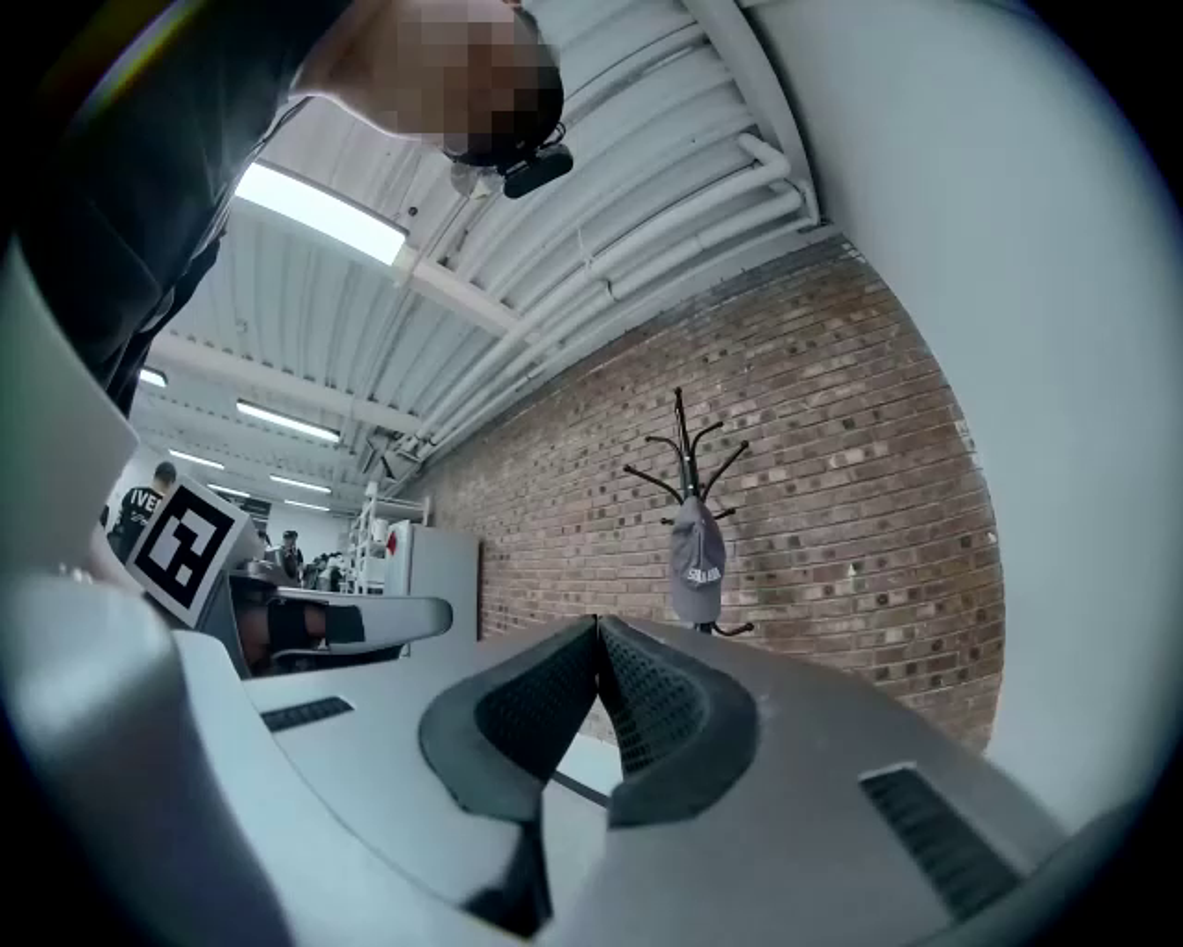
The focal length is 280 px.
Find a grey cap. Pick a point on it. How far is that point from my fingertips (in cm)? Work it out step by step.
Where the fingertips would meet: pixel (578, 607), depth ≈ 10.7 cm
Grey cap: pixel (695, 544), depth ≈ 59.9 cm
Forward = object depth − fingertip depth = 59.9 − 10.7 = 49.2 cm
Right of the fingertips ≈ 23.1 cm
Down from the fingertips ≈ 10.2 cm
Total distance = √(forward² + right² + down²) = √(49.2² + 23.1² + 10.2²) = 55.3 cm
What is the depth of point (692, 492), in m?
0.791
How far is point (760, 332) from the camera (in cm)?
103.6
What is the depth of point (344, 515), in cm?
394.3
